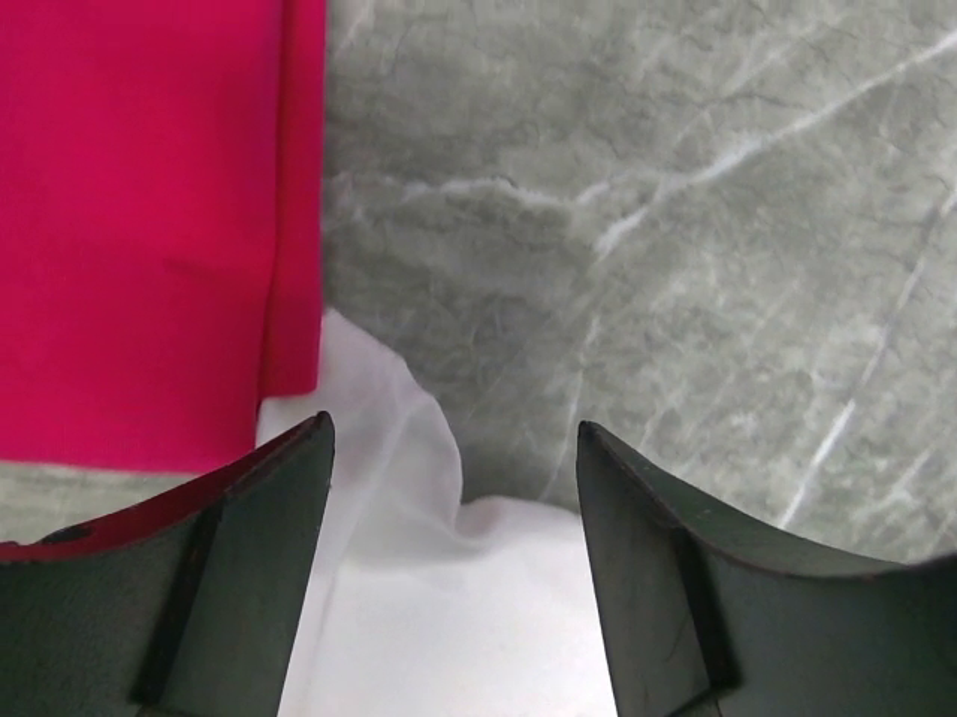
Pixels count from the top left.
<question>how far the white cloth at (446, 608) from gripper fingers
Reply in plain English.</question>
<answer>The white cloth at (446, 608) sits 10.6 cm from the gripper's fingertips.</answer>
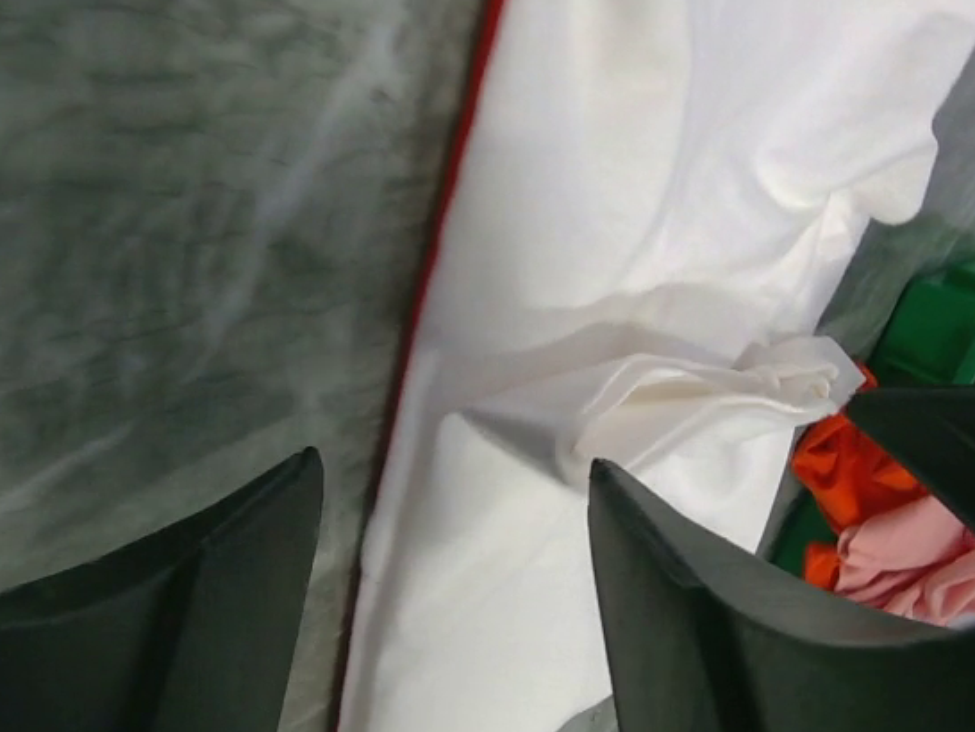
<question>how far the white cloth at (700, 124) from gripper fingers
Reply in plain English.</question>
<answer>The white cloth at (700, 124) sits 12.4 cm from the gripper's fingertips.</answer>
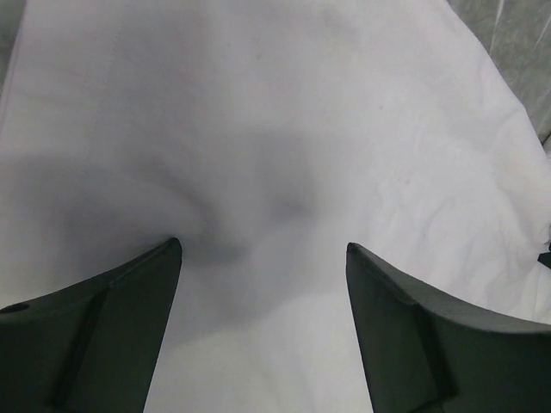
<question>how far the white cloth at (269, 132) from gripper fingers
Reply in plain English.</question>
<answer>The white cloth at (269, 132) sits 5.4 cm from the gripper's fingertips.</answer>
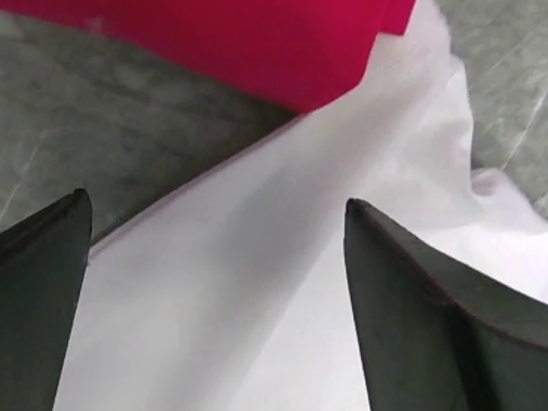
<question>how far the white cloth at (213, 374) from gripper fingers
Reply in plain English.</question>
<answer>The white cloth at (213, 374) sits 11.4 cm from the gripper's fingertips.</answer>
